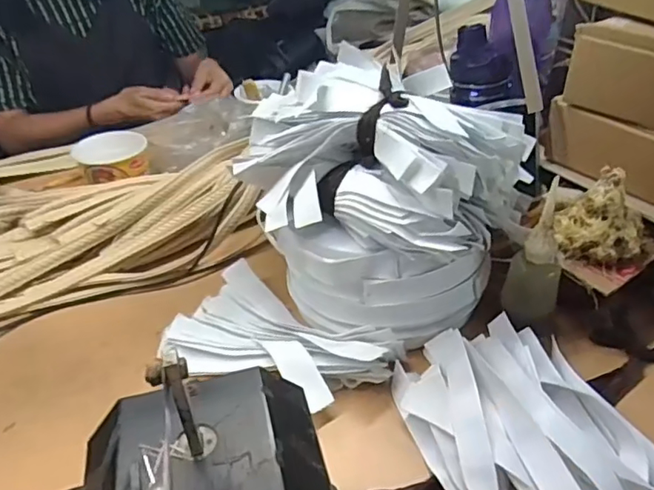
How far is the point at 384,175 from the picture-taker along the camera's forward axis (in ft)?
1.658

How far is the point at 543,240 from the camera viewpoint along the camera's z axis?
494 mm

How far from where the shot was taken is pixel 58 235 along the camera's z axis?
656 millimetres

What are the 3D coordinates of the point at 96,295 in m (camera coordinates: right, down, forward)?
(-0.251, 0.055, 0.633)

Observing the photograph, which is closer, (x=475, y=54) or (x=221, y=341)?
(x=221, y=341)

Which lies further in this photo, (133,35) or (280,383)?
(133,35)

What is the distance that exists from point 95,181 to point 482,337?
0.539 metres

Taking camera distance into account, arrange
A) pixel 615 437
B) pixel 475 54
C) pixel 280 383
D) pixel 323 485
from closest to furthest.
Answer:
pixel 323 485, pixel 280 383, pixel 615 437, pixel 475 54

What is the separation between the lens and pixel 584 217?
0.538 meters

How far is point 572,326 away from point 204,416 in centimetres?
39.6

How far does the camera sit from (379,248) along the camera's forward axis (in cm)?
50.9

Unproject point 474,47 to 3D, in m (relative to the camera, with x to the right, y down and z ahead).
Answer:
(0.164, -0.220, 0.616)

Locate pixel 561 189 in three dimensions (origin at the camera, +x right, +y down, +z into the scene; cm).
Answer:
(26.2, -6.3, 61.3)

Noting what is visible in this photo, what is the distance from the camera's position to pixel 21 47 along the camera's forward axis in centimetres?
102.6

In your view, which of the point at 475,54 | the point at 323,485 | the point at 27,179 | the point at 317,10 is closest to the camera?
the point at 323,485

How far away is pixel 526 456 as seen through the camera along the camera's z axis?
1.380 feet

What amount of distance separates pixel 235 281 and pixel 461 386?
26.7 cm

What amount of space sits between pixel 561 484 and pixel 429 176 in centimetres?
25.1

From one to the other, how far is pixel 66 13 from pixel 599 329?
101.4 cm

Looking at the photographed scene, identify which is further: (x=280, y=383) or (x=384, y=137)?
(x=384, y=137)

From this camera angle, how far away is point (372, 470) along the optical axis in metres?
0.462

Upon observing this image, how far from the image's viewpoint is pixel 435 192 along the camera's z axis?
18.17 inches

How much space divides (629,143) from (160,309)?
20.58 inches
